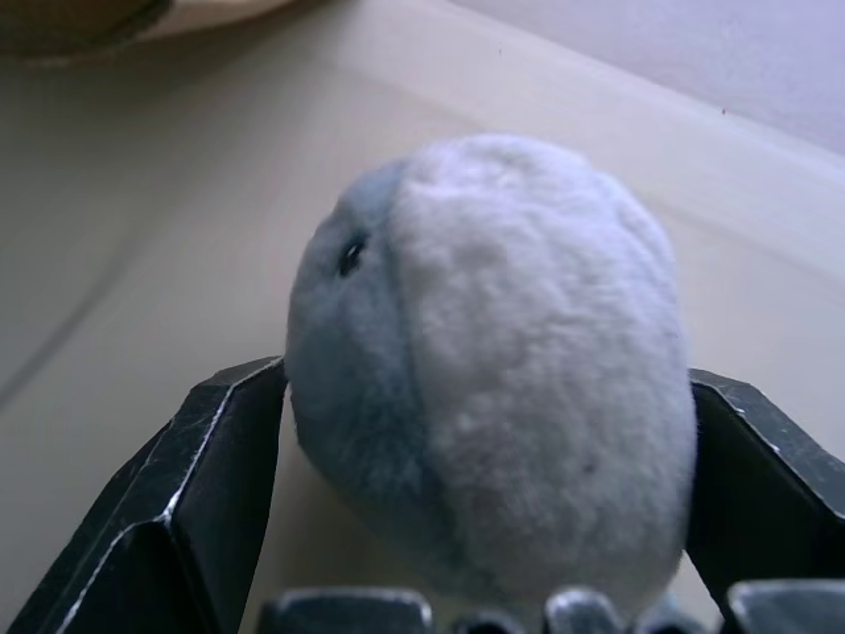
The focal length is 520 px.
1. I'm about to grab the grey-and-white plush. How wide is it?
5.9 centimetres.
